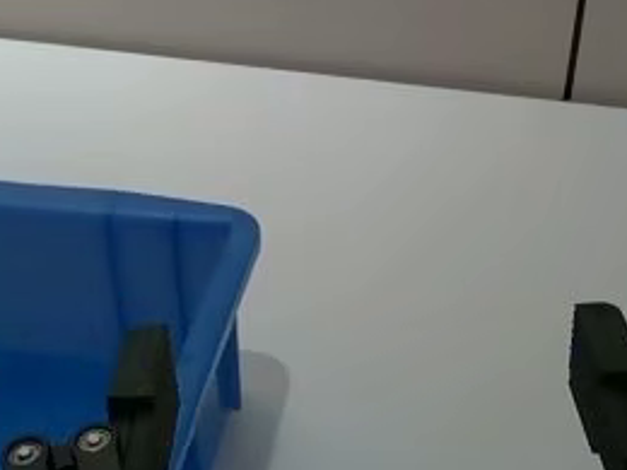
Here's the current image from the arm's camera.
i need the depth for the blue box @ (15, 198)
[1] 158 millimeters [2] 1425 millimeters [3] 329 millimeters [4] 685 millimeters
3
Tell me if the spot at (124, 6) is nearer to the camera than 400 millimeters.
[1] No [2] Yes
1
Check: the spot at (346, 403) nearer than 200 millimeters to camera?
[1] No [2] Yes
1
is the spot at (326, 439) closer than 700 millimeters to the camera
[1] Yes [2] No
1
